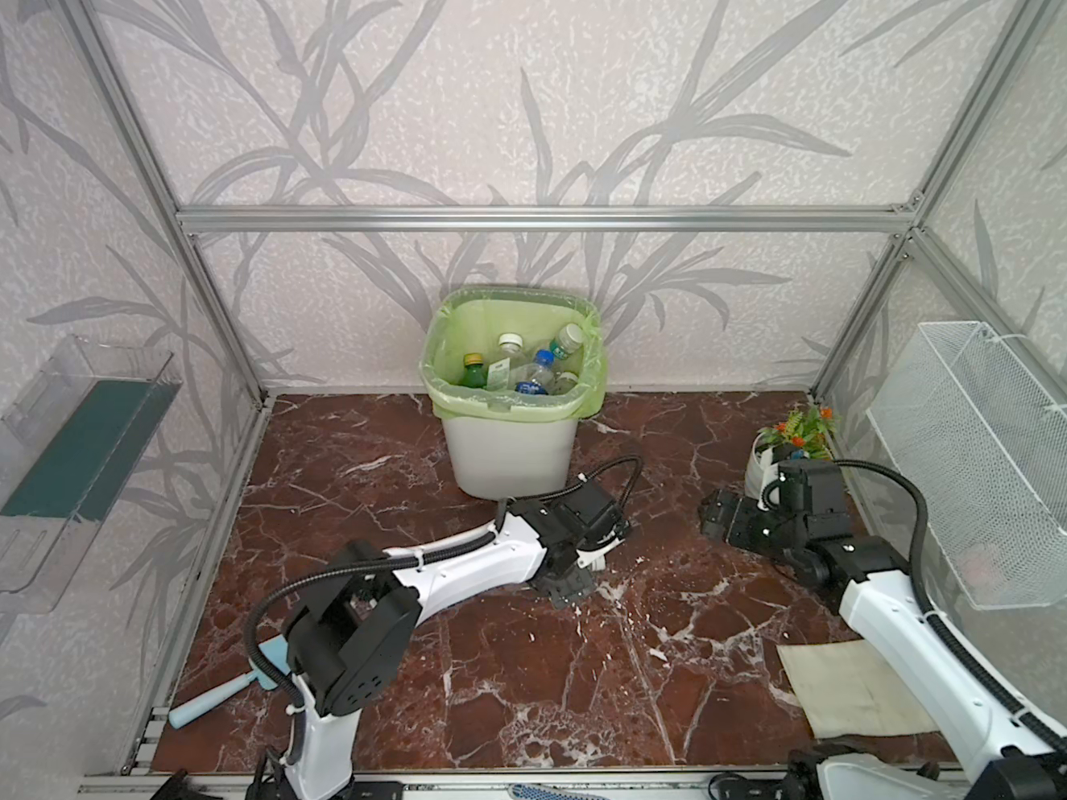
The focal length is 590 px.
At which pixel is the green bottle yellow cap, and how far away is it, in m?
(476, 376), 1.032 m
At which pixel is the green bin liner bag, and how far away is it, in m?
(461, 321), 0.968 m
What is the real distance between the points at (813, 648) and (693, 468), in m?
0.364
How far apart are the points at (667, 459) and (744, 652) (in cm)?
37.6
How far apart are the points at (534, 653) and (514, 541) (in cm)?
35.8
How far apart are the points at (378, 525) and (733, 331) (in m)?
0.785
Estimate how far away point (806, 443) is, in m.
0.958
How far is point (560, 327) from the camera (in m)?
0.972
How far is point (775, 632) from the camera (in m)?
0.912
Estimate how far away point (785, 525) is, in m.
0.695
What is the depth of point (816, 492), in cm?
63.1
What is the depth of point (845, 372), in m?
1.208
